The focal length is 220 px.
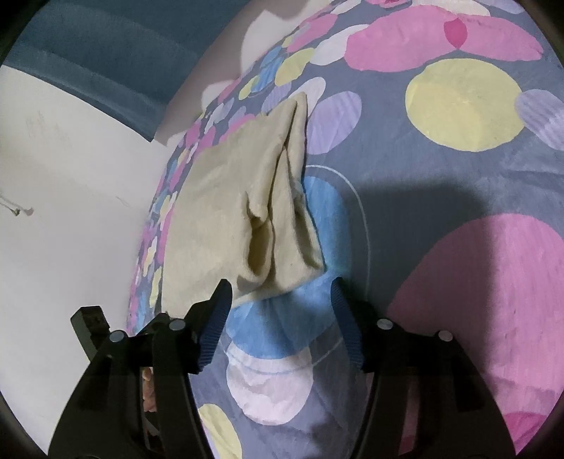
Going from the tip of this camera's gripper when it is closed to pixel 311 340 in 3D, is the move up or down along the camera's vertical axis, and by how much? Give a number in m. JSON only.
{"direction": "down", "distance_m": 0.027}

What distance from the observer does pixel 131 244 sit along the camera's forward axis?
3.413ft

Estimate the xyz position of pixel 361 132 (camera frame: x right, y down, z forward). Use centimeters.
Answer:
(5.9, -7.0, 14.2)

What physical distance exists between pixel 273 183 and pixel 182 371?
0.151 m

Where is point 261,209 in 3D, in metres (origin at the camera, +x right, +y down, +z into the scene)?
(-0.015, -0.013, 0.157)

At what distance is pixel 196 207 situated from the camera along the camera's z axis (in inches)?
9.65

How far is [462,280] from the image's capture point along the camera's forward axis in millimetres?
66

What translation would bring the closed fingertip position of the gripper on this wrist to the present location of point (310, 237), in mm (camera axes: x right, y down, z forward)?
(17, -30, 9)

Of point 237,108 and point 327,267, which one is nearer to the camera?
point 327,267

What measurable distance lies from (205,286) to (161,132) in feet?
2.822

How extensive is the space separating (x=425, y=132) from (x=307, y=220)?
0.326 feet

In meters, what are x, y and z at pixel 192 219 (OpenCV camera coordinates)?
(-0.104, -0.010, 0.238)

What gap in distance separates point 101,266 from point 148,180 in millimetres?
551

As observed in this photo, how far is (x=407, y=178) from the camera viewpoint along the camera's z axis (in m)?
0.105

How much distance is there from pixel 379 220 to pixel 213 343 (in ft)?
0.336

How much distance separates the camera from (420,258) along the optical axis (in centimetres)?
8.5

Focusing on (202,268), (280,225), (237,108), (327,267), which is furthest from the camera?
(237,108)

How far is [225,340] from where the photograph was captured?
0.163 m

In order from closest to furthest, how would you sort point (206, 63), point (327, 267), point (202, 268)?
point (327, 267)
point (202, 268)
point (206, 63)

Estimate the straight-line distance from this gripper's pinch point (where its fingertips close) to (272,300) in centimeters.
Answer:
2.2

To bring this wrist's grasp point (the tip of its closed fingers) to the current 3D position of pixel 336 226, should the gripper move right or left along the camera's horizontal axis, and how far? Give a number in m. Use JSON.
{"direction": "right", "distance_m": 0.032}

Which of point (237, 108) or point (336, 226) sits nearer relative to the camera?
point (336, 226)

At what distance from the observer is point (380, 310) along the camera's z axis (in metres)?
0.091

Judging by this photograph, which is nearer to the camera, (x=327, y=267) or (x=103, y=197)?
(x=327, y=267)

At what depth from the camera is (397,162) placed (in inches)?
4.45

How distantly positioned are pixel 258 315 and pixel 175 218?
8.00 inches

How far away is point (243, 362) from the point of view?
0.449ft
